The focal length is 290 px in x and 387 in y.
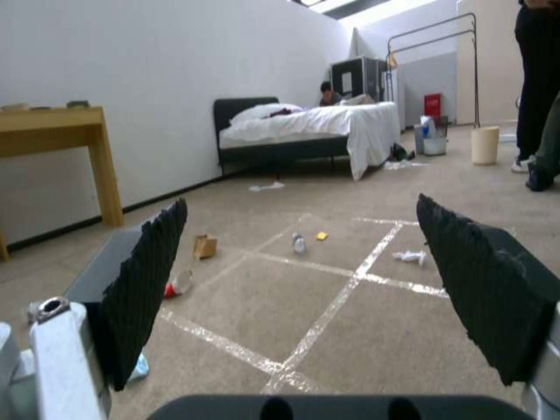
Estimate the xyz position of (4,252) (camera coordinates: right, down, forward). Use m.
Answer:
(-2.027, 0.229, 2.072)

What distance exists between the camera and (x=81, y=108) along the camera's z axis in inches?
89.56

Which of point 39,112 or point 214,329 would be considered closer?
point 214,329

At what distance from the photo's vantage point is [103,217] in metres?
2.68

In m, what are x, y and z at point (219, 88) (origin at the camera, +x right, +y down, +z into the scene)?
(-0.844, -1.271, 3.899)

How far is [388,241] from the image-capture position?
56.63 inches

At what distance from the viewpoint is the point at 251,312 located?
1067 mm

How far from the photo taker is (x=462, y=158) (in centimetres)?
294.6

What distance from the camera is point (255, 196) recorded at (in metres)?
2.76

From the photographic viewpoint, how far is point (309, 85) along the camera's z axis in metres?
5.69

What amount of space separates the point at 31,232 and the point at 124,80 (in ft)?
4.46

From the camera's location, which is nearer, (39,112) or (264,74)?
(39,112)

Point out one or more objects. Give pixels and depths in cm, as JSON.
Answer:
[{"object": "box", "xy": [204, 246], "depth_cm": 157.2}]

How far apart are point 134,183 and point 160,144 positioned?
0.45 meters

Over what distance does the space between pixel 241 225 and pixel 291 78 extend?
12.326ft

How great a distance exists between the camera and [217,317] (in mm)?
1063

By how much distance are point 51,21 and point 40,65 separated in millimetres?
312

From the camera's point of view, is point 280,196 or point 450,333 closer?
point 450,333
